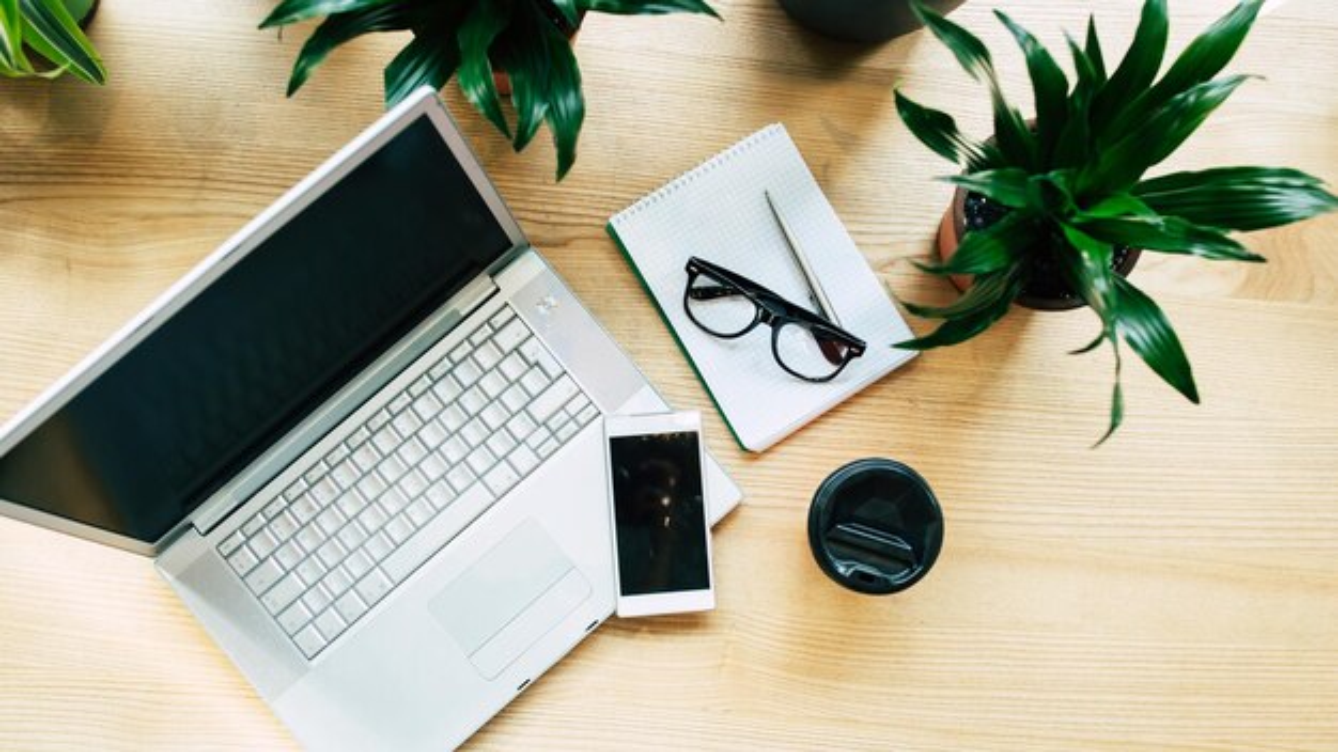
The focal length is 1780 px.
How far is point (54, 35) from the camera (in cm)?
120.5
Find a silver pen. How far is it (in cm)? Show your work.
Location: (804, 265)
Edge pixels: (764, 191), (838, 325)
Size in the image = √((838 − 764)² + (325 − 191)²) = 153 px
Physical size ≈ 11.3 cm
Depth = focal length × physical size / size in the image = 1780 × 11.3 / 153 = 131.5 cm
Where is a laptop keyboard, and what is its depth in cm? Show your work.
Location: (407, 479)
Edge pixels: (261, 603), (552, 359)
Size in the image = √((552 − 261)² + (603 − 359)²) = 380 px
Physical size ≈ 27.3 cm
Depth = focal length × physical size / size in the image = 1780 × 27.3 / 380 = 127.9 cm
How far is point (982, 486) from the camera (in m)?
1.307
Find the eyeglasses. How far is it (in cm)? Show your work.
Location: (768, 308)
Edge pixels: (689, 280), (849, 362)
Size in the image = √((849 − 689)² + (362 − 280)²) = 180 px
Physical size ≈ 13.2 cm
Depth = focal length × physical size / size in the image = 1780 × 13.2 / 180 = 130.5 cm
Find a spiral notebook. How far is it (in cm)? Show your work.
Location: (761, 257)
Edge pixels: (697, 167), (826, 411)
Size in the image = √((826 − 697)² + (411 − 167)²) = 276 px
Physical size ≈ 20.3 cm
Depth = focal length × physical size / size in the image = 1780 × 20.3 / 276 = 130.9 cm
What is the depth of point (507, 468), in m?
1.286
